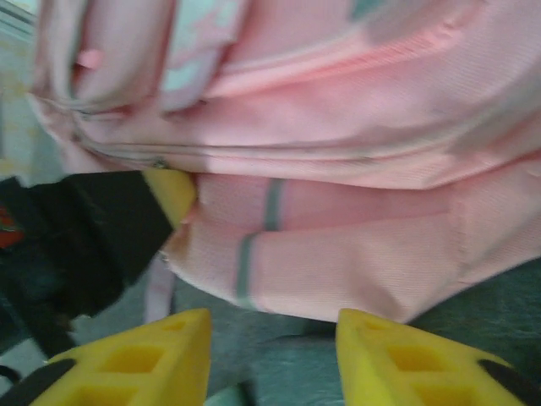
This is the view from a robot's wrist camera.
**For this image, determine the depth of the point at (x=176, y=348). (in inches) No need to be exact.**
Approx. 3 in.

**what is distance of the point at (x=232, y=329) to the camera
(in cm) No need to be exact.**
Approx. 21 cm.

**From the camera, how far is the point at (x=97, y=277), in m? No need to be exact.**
Approx. 0.14 m.

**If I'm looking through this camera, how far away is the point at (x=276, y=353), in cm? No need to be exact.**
Approx. 15 cm.

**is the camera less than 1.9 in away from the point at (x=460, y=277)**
No.

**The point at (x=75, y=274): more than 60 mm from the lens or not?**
Yes.

